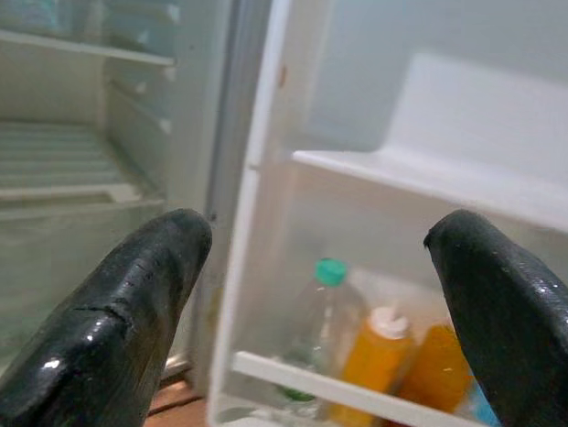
### How far is the spot at (196, 10) from where the picture was taken?
0.358 m.

### Please identify which of the spot at (390, 184) and the spot at (183, 152) is nearest the camera.
The spot at (390, 184).

### how far away is the spot at (183, 152) from the spot at (302, 130)
0.167 m.

### Judging by depth only, is the spot at (302, 130) nearer to the viewer than the spot at (319, 340)? Answer yes or no.
Yes.

### What's the depth of the spot at (254, 410) in this frame?
0.377 m.

